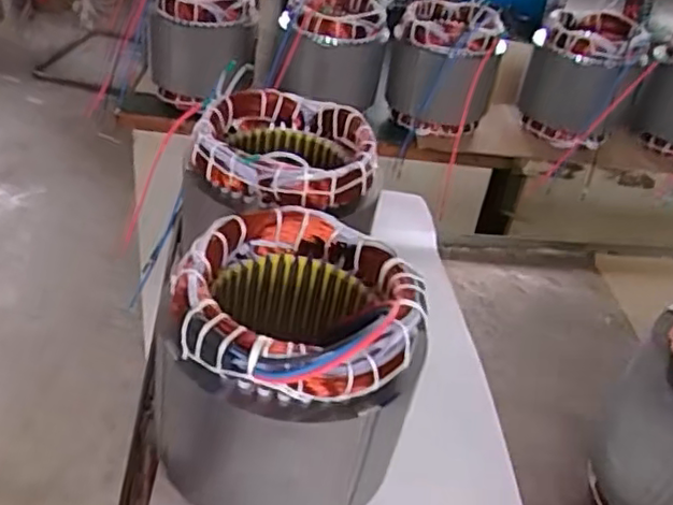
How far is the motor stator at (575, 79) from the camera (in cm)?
102.4
